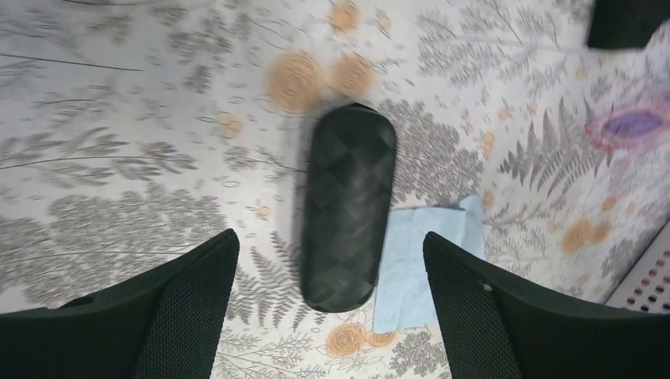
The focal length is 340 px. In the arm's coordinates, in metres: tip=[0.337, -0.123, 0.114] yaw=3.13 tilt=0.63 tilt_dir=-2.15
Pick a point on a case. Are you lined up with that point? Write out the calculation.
Case: pixel (348, 209)
Spot straight below the gripper: (279, 170)
Error right in the picture ≈ 0.037 m
Error up in the picture ≈ -0.021 m
Picture right, in the arm's axes = (cos(yaw), sin(yaw)) = (cos(3.13), sin(3.13)) = (-1.000, 0.012)
Picture up, in the arm's axes = (-sin(yaw), cos(yaw)) = (-0.012, -1.000)
Move = error right · picture right + error up · picture up = 0.037 · (-1.000, 0.012) + (-0.021) · (-0.012, -1.000) = (-0.037, 0.021) m
Goal = tip + move = (0.337, -0.123) + (-0.037, 0.021) = (0.300, -0.102) m
Length of the move = √((-0.037)² + 0.021²) = 0.043 m
Lined up (within 0.02 m)? 0.043 ≥ 0.02, so no
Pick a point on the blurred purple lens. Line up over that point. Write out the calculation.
Blurred purple lens: pixel (632, 123)
Spot straight below the gripper: (279, 170)
Error right in the picture ≈ 0.327 m
Error up in the picture ≈ 0.021 m
Picture right, in the arm's axes = (cos(yaw), sin(yaw)) = (cos(3.13), sin(3.13)) = (-1.000, 0.012)
Picture up, in the arm's axes = (-sin(yaw), cos(yaw)) = (-0.012, -1.000)
Move = error right · picture right + error up · picture up = 0.327 · (-1.000, 0.012) + 0.021 · (-0.012, -1.000) = (-0.327, -0.017) m
Goal = tip + move = (0.337, -0.123) + (-0.327, -0.017) = (0.010, -0.140) m
Length of the move = √((-0.327)² + (-0.017)²) = 0.327 m
Lined up before moving (within 0.02 m)? 0.327 ≥ 0.02, so no
